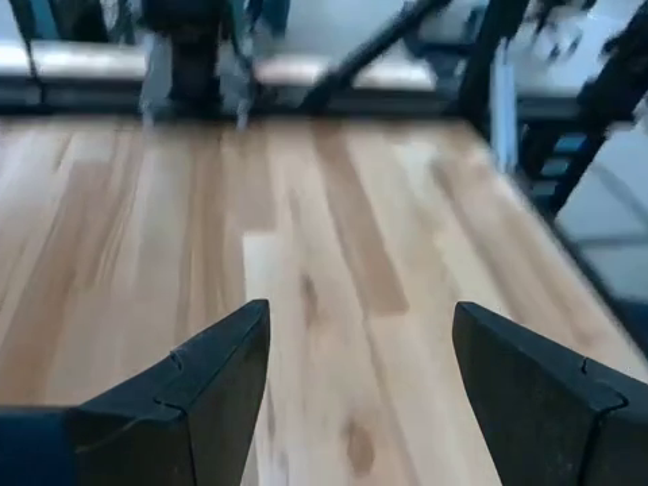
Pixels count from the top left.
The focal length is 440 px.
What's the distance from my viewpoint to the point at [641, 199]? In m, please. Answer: Roughly 2.093 m from the viewpoint.
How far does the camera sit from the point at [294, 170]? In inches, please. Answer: Looks like 18.9 in.
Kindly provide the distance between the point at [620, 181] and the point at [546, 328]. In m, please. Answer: That's roughly 2.282 m.
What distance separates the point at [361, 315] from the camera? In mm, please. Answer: It's about 351 mm away.
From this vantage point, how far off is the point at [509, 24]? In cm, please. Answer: Roughly 51.0 cm from the viewpoint.
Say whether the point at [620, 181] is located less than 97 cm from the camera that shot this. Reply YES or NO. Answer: NO.
